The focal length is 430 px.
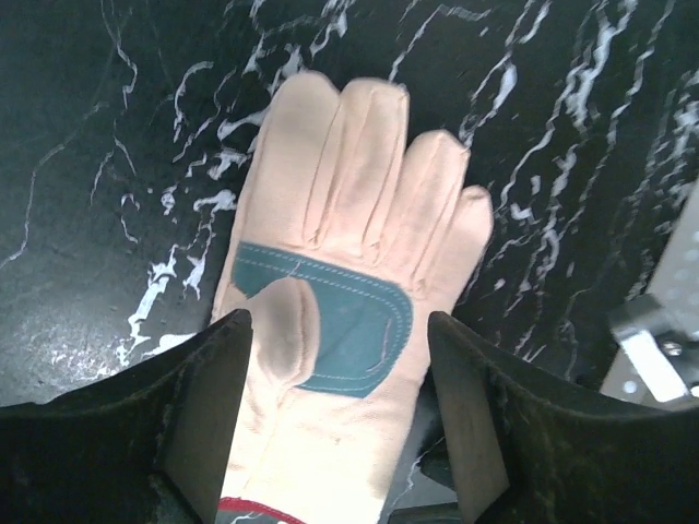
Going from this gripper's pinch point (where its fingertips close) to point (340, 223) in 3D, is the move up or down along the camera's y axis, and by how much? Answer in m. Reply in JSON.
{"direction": "up", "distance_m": 0.040}

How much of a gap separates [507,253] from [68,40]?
0.26 metres

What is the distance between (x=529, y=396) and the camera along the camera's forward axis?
0.241 feet

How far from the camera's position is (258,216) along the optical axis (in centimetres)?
20.5

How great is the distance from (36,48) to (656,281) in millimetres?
404

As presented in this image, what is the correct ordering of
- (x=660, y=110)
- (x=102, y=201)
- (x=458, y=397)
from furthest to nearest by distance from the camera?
(x=660, y=110) → (x=102, y=201) → (x=458, y=397)

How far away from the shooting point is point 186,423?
0.09 m

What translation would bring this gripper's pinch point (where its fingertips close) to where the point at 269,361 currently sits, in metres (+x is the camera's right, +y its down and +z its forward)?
(-0.034, 0.028, 0.059)

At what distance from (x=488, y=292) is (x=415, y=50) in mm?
153

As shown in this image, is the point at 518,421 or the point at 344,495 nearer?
the point at 518,421

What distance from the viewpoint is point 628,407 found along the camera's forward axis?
0.07 metres

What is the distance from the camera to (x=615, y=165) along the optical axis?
0.958 ft

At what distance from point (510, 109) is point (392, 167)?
0.10 metres

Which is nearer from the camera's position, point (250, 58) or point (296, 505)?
point (250, 58)

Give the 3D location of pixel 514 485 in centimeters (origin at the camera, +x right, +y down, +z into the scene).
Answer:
(3.0, 3.9, 7.4)

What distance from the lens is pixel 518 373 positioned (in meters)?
0.09

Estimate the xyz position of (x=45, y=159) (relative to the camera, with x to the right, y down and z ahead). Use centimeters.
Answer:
(-13.2, -4.7, 18.8)

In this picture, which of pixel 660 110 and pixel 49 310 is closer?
pixel 49 310

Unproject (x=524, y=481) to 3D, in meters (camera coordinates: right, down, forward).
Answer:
(0.031, 0.036, 0.070)

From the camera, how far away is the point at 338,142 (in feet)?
0.68

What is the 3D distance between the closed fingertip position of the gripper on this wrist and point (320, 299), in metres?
0.07

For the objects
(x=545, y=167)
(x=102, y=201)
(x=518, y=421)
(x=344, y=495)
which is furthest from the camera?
(x=545, y=167)

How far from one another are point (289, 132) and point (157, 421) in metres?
0.15

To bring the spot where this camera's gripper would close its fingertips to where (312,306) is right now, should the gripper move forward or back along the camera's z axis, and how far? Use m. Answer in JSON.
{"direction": "forward", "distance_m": 0.066}

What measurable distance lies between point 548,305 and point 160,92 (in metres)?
0.27

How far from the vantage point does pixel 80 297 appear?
0.667ft

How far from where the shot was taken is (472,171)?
0.26 metres
